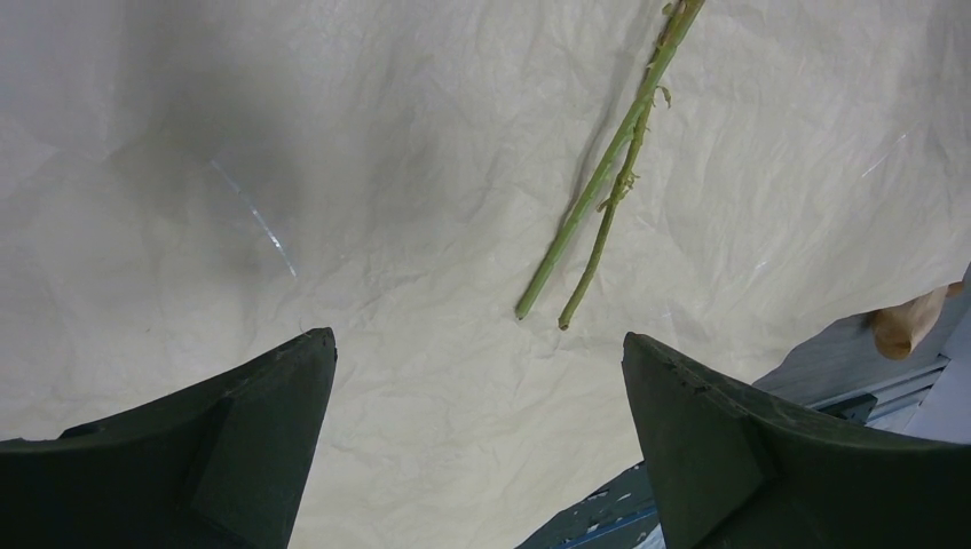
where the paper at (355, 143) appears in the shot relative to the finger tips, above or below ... Above
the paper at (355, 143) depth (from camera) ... 6 inches
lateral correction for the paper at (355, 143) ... Left
